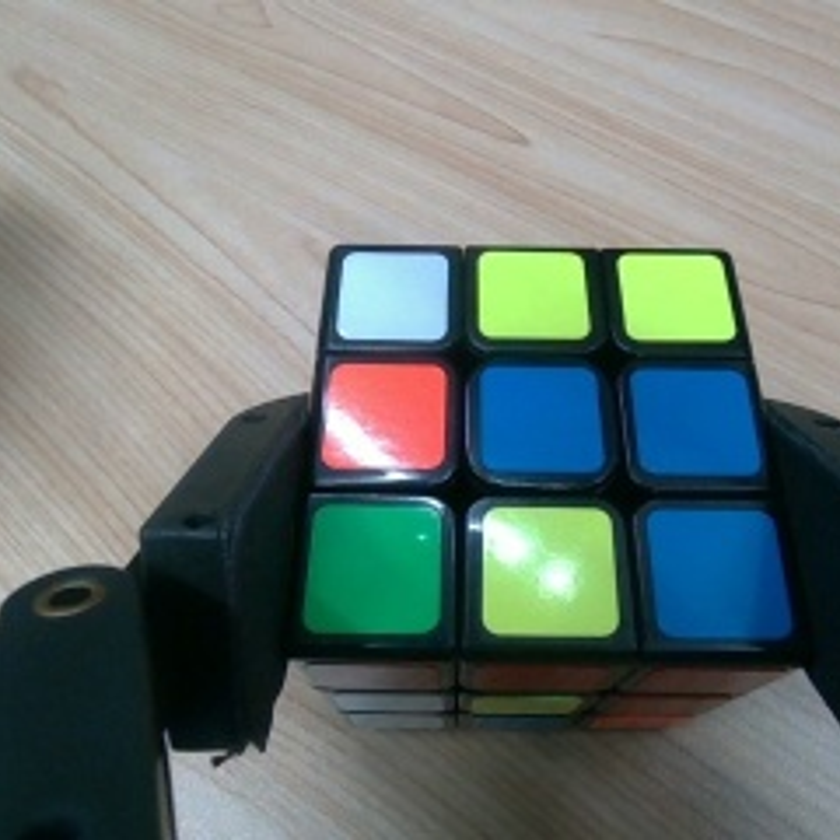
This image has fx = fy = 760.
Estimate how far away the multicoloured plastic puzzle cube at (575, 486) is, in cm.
7.9
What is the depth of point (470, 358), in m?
0.086
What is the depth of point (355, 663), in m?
0.074
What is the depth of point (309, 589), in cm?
7.5
